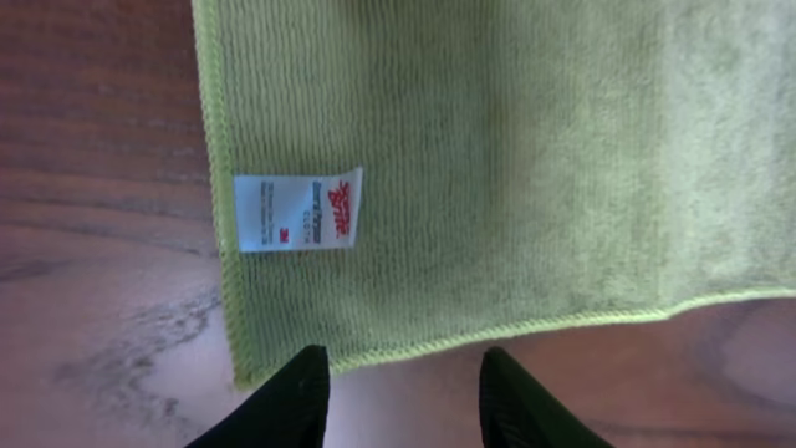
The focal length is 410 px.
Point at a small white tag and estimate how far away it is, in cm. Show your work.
Pixel: (296, 210)
Opposite edges: (236, 215), (358, 207)
Size in pixels = √((358 - 236)² + (215 - 207)²) = 122 px
Real size ≈ 3.3 cm
Distance = focal length · real size / size in pixels = 410 · 3.3 / 122 = 11.1 cm
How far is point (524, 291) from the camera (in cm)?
13.0
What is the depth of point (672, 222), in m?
0.14
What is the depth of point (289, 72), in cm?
11.1
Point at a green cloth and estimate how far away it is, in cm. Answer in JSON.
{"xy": [565, 130], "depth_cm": 12.8}
